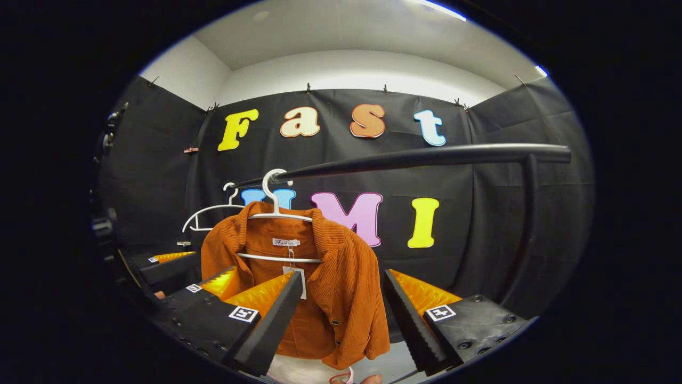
Which of the two, pixel column 277, row 188 or pixel column 372, row 255, is further from the camera?
Answer: Pixel column 277, row 188
Which of the two, pixel column 327, row 303 or pixel column 208, row 177, is further from the camera?
Answer: Pixel column 208, row 177
What's the distance to pixel column 396, row 170 from the camera position?
Answer: 0.852 meters
Need depth of pixel column 479, row 178 from the camera.
Answer: 0.788 meters
